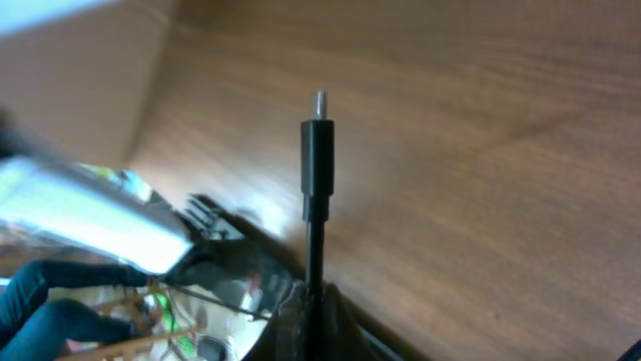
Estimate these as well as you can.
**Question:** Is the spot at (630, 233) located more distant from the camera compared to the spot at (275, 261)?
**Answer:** No.

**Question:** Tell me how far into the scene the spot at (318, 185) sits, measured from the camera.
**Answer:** About 92 mm.

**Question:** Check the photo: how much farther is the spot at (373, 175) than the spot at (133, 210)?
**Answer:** About 101 mm.

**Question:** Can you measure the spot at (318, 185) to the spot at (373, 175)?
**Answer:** About 353 mm.

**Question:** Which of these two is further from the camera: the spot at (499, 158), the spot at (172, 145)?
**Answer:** The spot at (172, 145).

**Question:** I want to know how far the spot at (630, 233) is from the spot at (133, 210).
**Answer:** About 466 mm.

